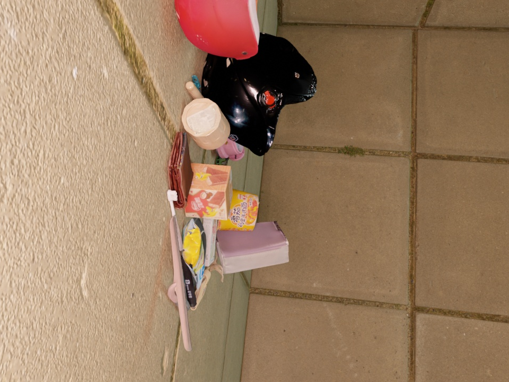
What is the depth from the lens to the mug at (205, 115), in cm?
99.7
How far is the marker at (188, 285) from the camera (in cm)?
107.2
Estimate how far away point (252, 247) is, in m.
1.39
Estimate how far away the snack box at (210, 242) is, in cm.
131.2
